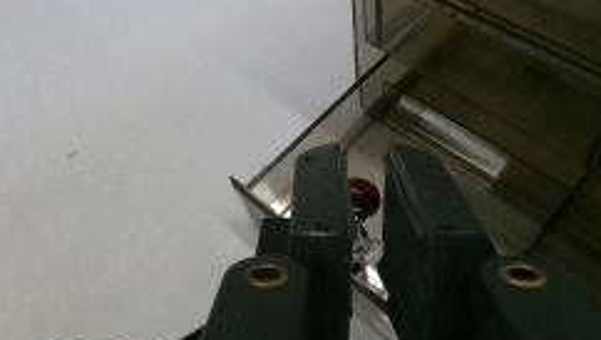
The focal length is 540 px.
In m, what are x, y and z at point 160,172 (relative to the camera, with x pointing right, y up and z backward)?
(-0.053, -0.001, -0.209)

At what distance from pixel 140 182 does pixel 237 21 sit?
3.61 inches

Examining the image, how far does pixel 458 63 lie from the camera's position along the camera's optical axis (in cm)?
15.3

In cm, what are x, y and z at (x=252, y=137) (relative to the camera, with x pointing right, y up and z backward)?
(-1.9, 1.3, -21.2)

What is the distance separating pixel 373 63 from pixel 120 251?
0.11m

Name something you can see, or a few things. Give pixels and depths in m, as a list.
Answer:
- box (597, 6): 0.110 m

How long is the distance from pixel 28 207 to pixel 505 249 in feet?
0.57

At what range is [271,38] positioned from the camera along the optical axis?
0.798 feet

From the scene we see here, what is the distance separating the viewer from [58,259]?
0.636 feet

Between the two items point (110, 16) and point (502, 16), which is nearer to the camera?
point (502, 16)

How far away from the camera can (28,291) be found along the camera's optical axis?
0.618 feet

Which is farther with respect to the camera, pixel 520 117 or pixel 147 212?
pixel 147 212

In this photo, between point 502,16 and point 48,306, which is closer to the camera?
point 502,16

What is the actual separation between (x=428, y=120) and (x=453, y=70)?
0.04 metres

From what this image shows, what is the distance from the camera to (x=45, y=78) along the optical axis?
24.8cm

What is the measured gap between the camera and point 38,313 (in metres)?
0.18

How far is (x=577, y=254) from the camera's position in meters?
0.17

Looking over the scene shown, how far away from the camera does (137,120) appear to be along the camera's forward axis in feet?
0.74
